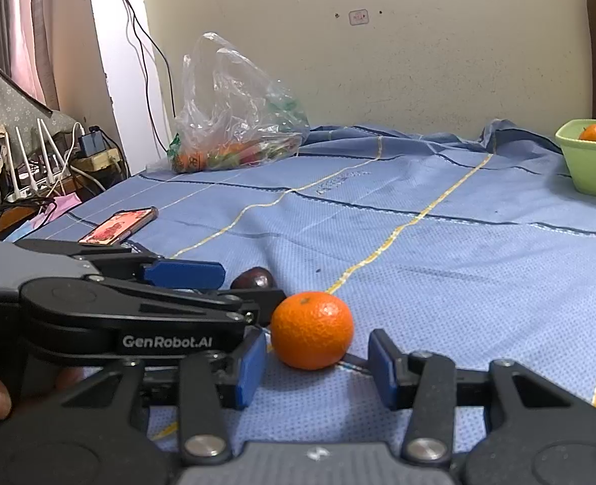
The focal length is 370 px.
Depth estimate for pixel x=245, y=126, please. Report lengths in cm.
58.8
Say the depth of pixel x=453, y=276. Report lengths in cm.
20.5
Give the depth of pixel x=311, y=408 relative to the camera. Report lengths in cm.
14.4
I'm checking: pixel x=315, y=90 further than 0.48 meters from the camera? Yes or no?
yes
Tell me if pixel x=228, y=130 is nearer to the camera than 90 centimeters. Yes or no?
yes
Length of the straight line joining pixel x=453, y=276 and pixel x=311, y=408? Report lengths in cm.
11.6
